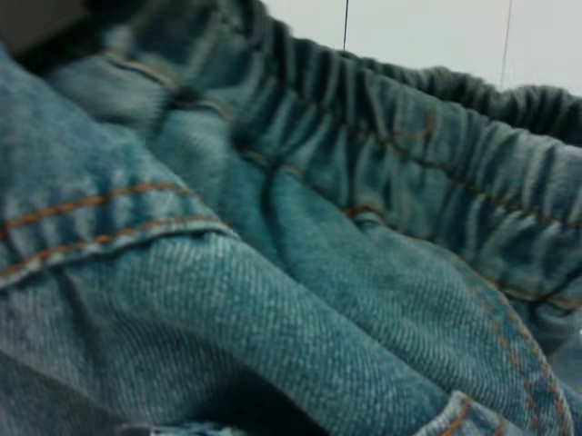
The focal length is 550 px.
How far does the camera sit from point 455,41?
0.987 metres

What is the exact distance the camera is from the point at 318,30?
45.21 inches

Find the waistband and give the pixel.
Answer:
[409,136]

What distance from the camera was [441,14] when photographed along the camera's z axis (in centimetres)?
100.9

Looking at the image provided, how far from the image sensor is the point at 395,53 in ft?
3.580

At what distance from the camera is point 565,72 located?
829 mm

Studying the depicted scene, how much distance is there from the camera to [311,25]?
113.7cm

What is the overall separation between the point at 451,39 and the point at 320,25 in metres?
0.284

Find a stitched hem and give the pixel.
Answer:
(91, 218)

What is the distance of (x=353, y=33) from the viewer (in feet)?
3.835

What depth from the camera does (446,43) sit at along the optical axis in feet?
3.285

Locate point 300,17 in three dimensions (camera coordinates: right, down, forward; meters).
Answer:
(0.031, -0.410, 1.121)

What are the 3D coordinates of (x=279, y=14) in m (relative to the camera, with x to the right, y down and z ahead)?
(-0.011, -0.407, 1.093)
